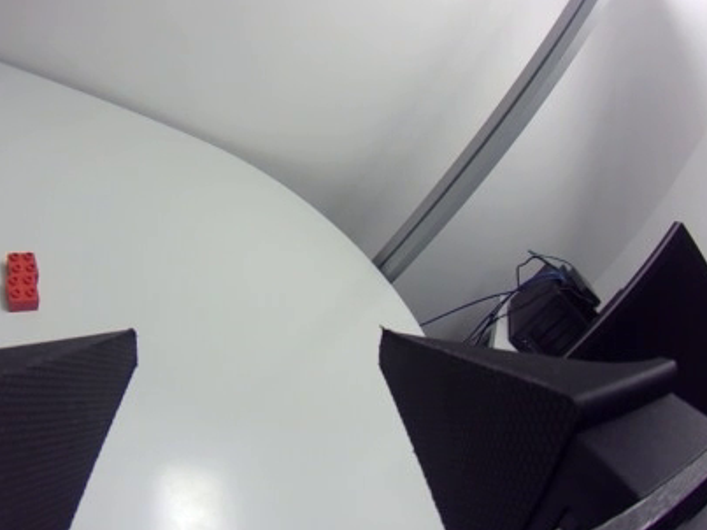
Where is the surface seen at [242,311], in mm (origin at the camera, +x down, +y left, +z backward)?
(61, 141, -499)

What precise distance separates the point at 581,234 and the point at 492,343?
0.713m

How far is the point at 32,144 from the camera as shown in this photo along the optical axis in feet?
1.408

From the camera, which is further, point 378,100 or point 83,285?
point 378,100

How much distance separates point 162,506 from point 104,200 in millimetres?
403

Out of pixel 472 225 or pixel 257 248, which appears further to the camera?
pixel 472 225

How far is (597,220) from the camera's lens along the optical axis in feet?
4.359

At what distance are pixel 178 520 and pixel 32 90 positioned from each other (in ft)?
2.447

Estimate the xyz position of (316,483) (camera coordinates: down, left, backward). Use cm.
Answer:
(23.5, 2.8, -38.4)

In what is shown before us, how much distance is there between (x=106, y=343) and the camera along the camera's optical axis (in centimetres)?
8.0

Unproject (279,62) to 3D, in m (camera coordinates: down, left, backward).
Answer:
(-0.407, 0.134, -0.721)

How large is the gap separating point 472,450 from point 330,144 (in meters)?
0.868

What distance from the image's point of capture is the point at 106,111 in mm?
617

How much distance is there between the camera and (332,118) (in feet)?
2.746

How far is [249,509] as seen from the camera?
0.315 meters

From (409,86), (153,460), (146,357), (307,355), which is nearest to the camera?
(153,460)

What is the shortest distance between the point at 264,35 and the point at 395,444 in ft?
2.432

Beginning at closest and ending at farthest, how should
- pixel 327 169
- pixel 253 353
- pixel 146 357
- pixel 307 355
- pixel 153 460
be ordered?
pixel 153 460 → pixel 146 357 → pixel 253 353 → pixel 307 355 → pixel 327 169

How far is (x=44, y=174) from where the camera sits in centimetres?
41.4

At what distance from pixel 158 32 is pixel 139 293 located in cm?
53.7

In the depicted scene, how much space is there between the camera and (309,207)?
2.769 feet

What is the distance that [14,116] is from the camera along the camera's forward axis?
43.7cm

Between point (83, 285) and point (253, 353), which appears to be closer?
point (83, 285)
